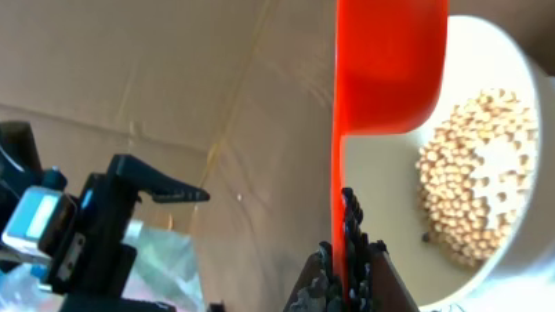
Estimate how far from the lens the spot at column 256, row 185 is. Measure in millimetres. Roughly is fine. Leave out the unit.
771

Please tell me the depth of the spot at column 105, row 76 as seen from the camera. Measure in millimetres. Roughly is fine. Leave out the unit.
957

600 mm — is the spot at column 176, row 21 closer than that to the camera? (Y/N)
N

At what distance from the camera does the spot at column 358, row 54 appear in millimetres? Roughly is fine. Leave out the unit.
95

At what distance from the camera does the spot at column 517, row 134 appear in millimetres? Roughly is fine. Leave out the unit.
256

Depth-wise, which is further back, the spot at column 541, row 211 or the spot at column 243, row 265?
spot at column 243, row 265

How far would I have to move to get from the spot at column 541, row 211 to the spot at column 176, row 21 in a straight line in millimetres? Roughly is fine. Leave out the unit.
876

